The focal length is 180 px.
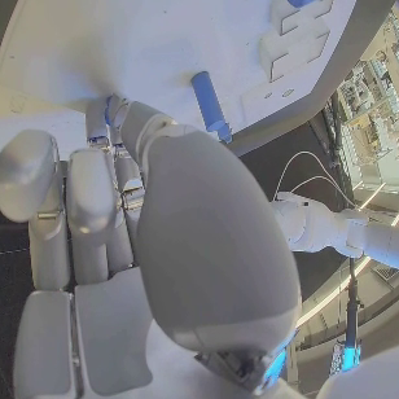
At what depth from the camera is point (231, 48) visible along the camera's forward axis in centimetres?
12.6

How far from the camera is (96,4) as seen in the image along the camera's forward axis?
2.03 inches

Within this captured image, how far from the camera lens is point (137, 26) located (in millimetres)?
76

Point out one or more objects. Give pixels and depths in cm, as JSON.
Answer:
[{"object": "peg", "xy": [208, 103], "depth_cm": 12.3}]

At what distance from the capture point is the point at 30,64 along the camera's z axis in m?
0.054

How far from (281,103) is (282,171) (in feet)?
1.607

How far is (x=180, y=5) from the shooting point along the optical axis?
2.96 inches

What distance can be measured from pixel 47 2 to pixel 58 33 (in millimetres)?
17

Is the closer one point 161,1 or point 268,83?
point 161,1

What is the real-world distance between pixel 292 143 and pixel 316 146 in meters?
0.124

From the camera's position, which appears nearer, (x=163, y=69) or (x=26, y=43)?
(x=26, y=43)

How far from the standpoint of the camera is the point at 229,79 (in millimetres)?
169

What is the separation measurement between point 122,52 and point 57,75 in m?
0.046

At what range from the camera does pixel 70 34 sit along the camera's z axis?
57 millimetres

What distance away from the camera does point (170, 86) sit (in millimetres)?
142

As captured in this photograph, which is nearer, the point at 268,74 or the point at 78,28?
the point at 78,28

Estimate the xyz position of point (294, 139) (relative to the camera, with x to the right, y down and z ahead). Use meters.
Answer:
(0.430, -0.194, 0.708)

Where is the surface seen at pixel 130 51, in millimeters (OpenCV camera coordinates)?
(-43, -77, 89)
